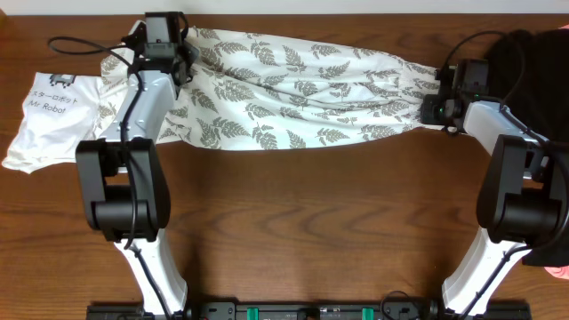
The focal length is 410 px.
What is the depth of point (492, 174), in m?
0.540
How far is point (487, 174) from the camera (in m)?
0.554
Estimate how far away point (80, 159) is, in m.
0.495
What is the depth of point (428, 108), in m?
0.893
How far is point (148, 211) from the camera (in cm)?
51.4
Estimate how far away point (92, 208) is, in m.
0.513
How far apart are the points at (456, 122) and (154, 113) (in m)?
0.529
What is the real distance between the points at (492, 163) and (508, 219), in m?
0.077
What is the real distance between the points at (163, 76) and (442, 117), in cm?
56.8
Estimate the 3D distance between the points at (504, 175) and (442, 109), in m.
0.358
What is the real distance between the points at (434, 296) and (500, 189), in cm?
30.6
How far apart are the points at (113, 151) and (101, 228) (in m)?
0.100
